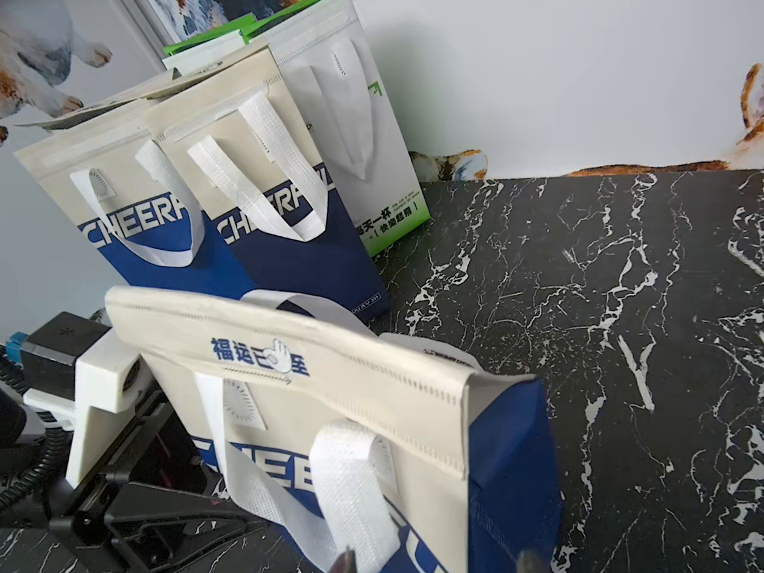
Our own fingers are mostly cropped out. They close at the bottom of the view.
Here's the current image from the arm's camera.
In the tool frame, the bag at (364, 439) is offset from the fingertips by 2.5 centimetres left, 0.3 centimetres up and 4.1 centimetres forward.
